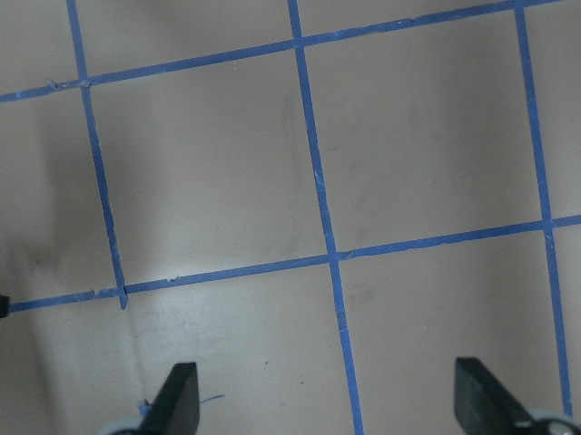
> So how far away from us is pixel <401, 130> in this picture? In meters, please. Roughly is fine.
Depth: 0.46 metres.
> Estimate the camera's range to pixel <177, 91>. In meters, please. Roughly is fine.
0.47 metres or so.
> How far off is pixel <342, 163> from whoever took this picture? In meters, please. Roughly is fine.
Roughly 0.47 metres from the viewpoint.
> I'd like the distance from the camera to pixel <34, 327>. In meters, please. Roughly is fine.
I'd say 0.50 metres.
